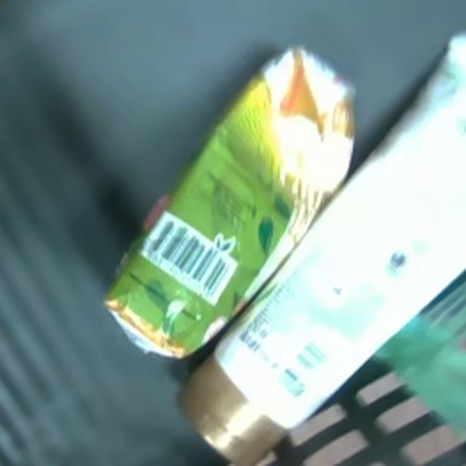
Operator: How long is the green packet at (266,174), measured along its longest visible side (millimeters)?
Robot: ~142 mm
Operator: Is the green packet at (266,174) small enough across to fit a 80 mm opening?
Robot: yep
